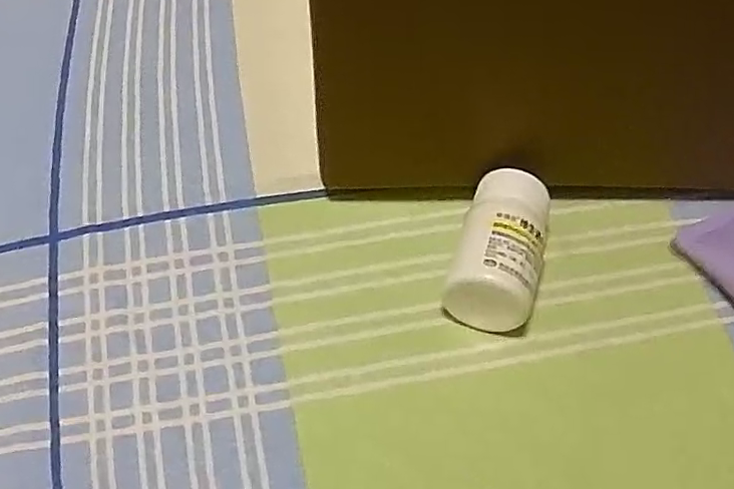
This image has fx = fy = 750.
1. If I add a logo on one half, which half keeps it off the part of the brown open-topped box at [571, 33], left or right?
left
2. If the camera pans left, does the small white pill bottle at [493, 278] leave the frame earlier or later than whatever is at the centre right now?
earlier
